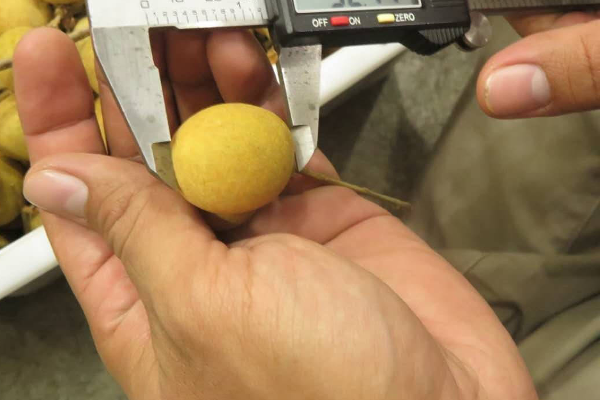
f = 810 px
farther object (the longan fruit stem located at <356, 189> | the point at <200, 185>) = the longan fruit stem located at <356, 189>
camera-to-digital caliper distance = 225 mm
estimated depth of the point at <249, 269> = 182 mm
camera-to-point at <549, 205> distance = 305 mm
